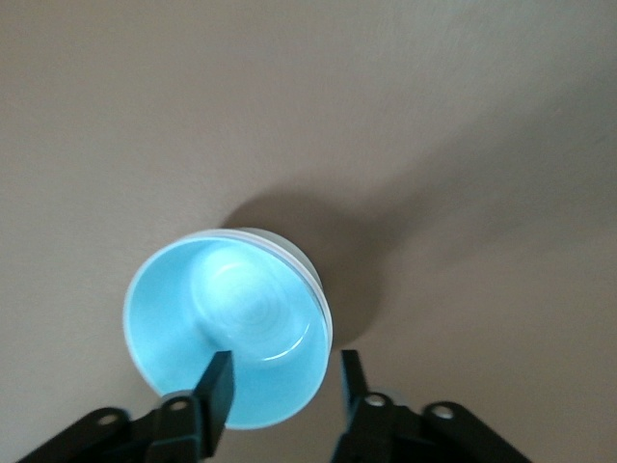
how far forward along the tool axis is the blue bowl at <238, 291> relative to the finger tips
0.080 meters.
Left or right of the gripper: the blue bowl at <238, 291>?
Left.
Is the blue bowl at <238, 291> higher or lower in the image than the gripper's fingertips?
Higher.
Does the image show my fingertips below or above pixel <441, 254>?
Below.
